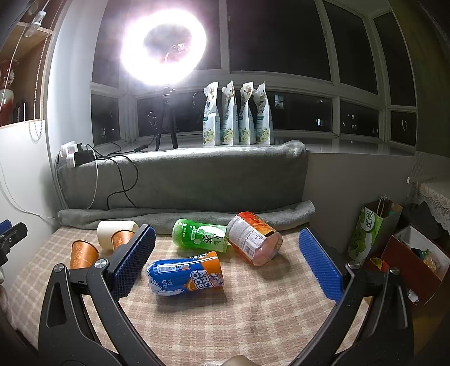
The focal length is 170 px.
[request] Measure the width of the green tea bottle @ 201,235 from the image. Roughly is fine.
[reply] About 6 cm.
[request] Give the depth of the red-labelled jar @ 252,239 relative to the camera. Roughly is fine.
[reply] About 30 cm.
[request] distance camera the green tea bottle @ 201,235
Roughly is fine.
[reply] Somewhere near 34 cm.
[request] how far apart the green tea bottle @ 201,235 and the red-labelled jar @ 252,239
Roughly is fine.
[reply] I'd say 11 cm.
